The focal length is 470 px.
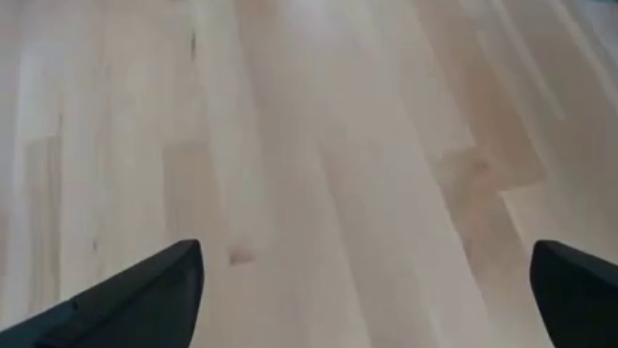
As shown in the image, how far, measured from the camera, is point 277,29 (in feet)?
1.66

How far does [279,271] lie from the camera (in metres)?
0.38

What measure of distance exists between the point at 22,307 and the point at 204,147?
0.20 m

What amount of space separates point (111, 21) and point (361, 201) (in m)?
0.35

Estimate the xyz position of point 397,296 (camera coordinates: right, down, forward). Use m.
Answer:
(0.069, 0.095, 0.361)

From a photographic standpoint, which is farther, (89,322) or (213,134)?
(213,134)

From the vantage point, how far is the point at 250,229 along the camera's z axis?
39.8cm

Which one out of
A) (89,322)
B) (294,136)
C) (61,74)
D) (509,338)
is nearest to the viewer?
(89,322)

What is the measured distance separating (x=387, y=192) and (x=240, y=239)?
13.0 cm

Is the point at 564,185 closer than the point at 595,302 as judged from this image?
No

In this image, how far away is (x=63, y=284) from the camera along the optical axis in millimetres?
387

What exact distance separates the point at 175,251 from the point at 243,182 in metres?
0.32

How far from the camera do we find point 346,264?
14.84 inches

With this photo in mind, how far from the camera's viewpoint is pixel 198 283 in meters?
0.10

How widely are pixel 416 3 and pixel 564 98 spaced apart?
183mm

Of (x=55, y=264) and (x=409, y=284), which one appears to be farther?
(x=55, y=264)

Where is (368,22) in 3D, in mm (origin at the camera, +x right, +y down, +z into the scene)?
(63, -159, 504)

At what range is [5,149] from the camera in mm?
459

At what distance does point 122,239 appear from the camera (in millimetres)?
403

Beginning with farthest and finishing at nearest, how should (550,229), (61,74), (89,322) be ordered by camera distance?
(61,74), (550,229), (89,322)

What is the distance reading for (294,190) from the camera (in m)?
0.41

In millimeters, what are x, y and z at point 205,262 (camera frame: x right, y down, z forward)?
(-84, 73, 387)

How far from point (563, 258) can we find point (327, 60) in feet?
1.35
